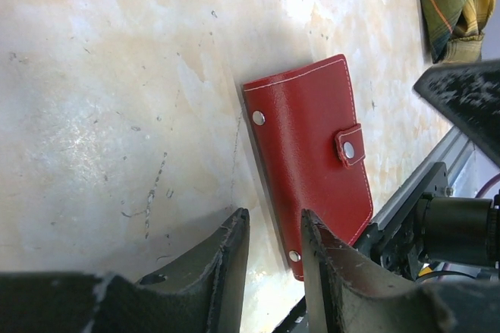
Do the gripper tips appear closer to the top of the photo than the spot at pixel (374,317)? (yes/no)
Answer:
Yes.
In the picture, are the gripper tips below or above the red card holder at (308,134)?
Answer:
Below.
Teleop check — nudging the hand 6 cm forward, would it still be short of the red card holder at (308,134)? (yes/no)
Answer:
No.
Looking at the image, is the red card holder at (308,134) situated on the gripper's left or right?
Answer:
Right.
